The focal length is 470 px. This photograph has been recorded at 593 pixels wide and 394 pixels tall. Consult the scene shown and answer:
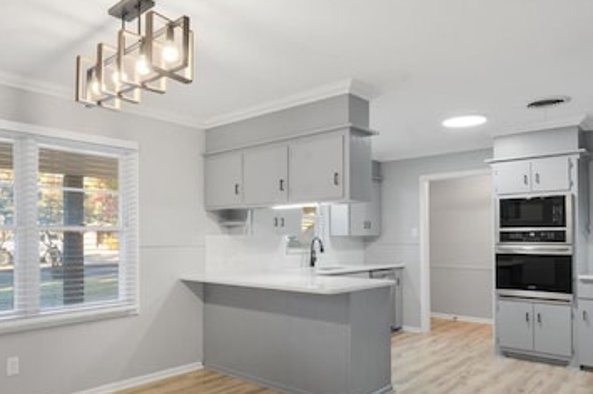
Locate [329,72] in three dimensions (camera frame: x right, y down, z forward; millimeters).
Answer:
(215, -867, 3528)

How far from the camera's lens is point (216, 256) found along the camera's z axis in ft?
15.5

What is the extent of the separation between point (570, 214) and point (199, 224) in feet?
12.2

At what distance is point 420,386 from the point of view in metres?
4.11

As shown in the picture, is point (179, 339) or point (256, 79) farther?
point (179, 339)

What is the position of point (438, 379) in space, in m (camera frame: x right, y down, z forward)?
(1.29, 1.70, 4.34)

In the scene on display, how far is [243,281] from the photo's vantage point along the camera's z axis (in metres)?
3.98

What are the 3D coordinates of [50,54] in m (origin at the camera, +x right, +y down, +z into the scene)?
(-1.60, -0.92, 3.01)

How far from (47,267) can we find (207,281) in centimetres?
135

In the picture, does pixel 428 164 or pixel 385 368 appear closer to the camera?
pixel 385 368

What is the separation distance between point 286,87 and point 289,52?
681 mm

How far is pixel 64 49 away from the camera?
295 centimetres

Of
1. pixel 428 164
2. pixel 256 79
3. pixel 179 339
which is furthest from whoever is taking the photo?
pixel 428 164

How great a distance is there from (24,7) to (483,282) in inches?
277

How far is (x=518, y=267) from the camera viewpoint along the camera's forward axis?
5.31 m

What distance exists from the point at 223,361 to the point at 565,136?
4094mm

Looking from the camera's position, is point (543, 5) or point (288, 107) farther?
point (288, 107)

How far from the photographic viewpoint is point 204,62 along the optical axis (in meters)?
3.27

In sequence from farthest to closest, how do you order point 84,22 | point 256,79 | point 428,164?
1. point 428,164
2. point 256,79
3. point 84,22

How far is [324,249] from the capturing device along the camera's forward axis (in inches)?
256

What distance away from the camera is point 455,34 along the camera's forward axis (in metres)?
2.97

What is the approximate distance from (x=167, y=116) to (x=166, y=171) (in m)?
0.51

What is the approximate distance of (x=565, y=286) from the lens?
5.00 m
